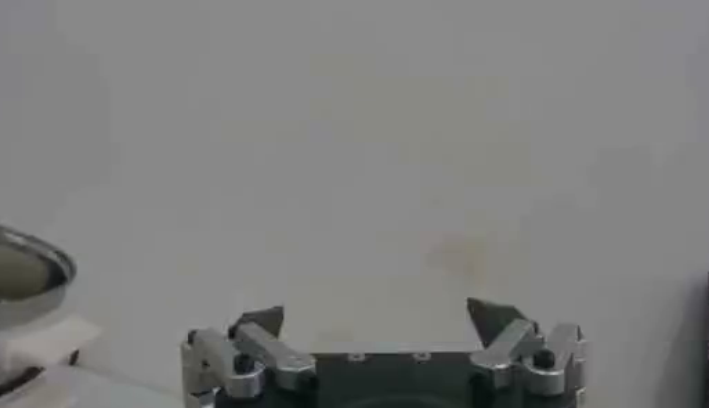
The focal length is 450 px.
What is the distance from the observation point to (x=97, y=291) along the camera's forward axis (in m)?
0.667

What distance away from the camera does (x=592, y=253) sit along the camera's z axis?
66.7 cm

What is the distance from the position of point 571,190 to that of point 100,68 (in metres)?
0.717

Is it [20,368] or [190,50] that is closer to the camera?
[20,368]

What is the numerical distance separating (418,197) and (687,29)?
46.6 centimetres

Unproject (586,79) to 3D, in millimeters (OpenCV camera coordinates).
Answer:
(341, -183, 656)

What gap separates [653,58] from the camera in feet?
2.143

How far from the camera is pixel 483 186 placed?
2.183 ft

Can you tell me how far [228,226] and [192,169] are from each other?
0.323ft

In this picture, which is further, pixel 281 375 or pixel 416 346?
pixel 416 346

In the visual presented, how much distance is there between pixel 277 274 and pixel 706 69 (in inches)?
27.67

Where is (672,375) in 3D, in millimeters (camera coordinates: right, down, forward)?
(479, 258, 669)

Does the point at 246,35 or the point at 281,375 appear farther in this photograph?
the point at 246,35

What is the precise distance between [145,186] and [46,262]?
0.747ft

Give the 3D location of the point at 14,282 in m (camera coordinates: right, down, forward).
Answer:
(-0.348, 0.081, 0.457)

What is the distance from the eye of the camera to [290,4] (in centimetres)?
65.5

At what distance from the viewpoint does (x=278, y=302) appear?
67.2 cm

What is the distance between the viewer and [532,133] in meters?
0.661

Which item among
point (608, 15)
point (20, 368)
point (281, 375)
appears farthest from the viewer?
point (608, 15)

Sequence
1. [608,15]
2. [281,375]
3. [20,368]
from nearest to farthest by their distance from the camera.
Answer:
[281,375], [20,368], [608,15]

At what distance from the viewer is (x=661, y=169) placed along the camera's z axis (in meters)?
0.660

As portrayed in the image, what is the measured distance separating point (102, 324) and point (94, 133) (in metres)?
0.283

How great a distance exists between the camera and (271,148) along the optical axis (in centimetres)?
66.4
